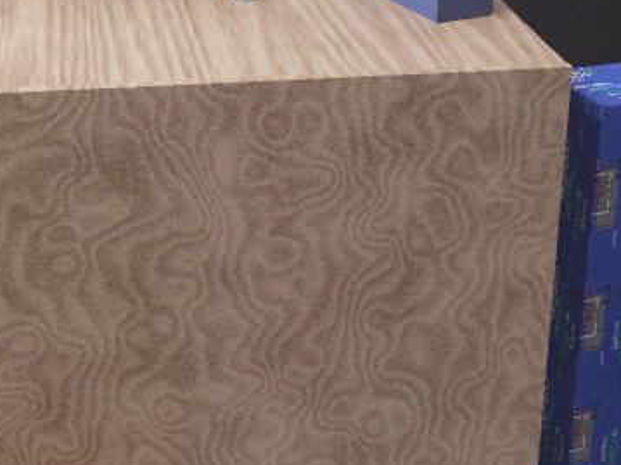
In this image, the depth of the point at [614, 171] is roughly 70.7 centimeters.
Along the camera's viewing axis, the point at [298, 398] is 69.6 centimeters out.
The point at [345, 325] has a depth from the camera of 68.3 centimeters.
The point at [345, 325] and the point at [614, 171] sit about 15.4 centimeters from each other.
Of the point at [63, 142] and the point at [564, 457], nearest the camera position is the point at [63, 142].
The photo places the point at [270, 253] at a depth of 66.0 centimeters.
